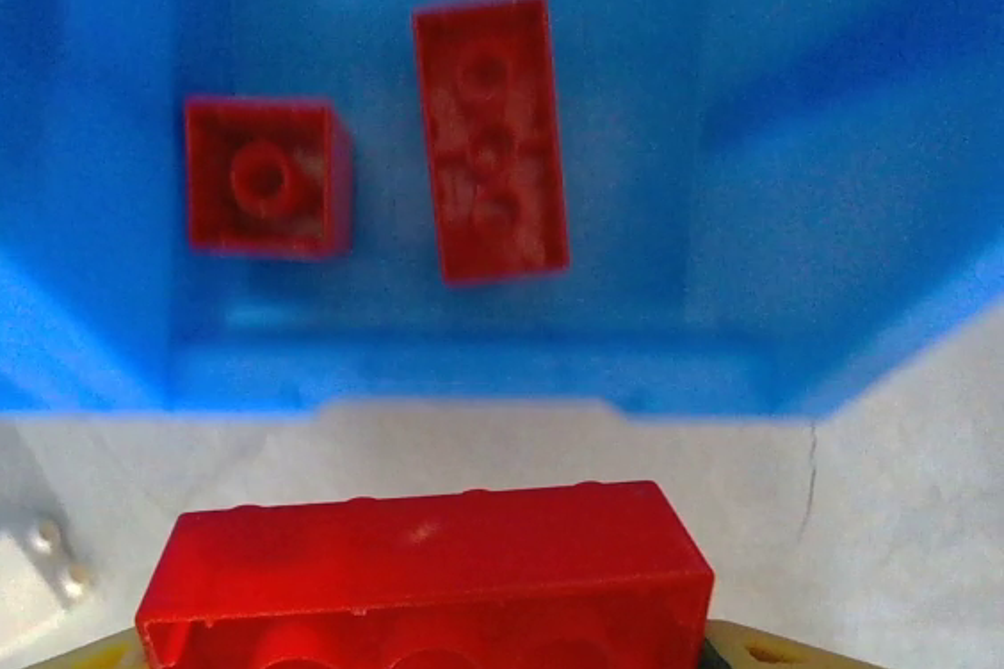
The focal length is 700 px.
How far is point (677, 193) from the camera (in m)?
0.190
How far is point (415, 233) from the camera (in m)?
0.193
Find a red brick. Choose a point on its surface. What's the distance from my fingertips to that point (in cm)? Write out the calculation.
Where the fingertips would meet: at (437, 664), depth ~ 9.3 cm
Red brick: at (426, 639), depth ~ 8.3 cm
Forward = object depth - fingertip depth = 8.3 - 9.3 = -1.0 cm
Right of the fingertips ~ -0.1 cm
Down from the fingertips ~ -0.7 cm
Total distance = sqrt(forward**2 + right**2 + down**2) = sqrt((-1.0)**2 + (-0.1)**2 + (-0.7)**2) = 1.2 cm
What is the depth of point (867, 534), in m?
0.209
